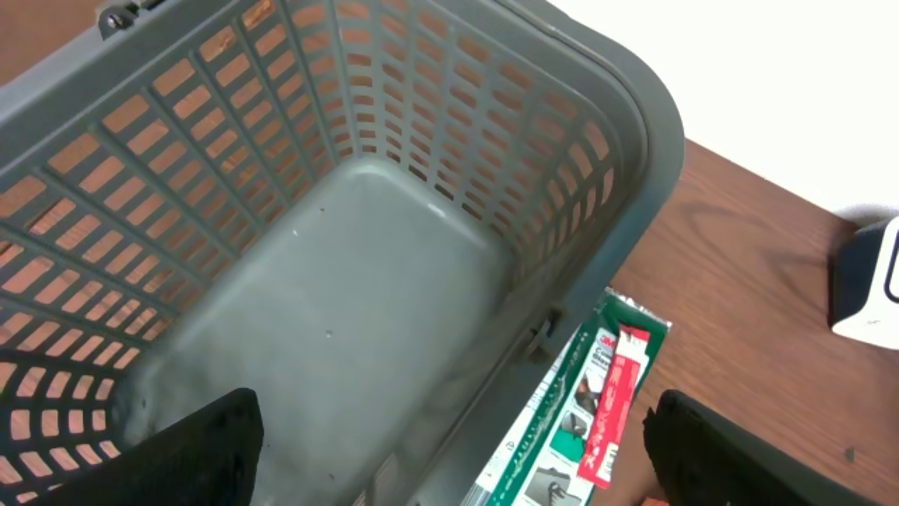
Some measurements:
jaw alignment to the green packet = right by 7.0 cm / down by 29.3 cm
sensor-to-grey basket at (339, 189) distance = 49.6 cm
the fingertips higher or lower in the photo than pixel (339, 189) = lower
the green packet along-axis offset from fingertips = 21.3 cm
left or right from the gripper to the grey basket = left
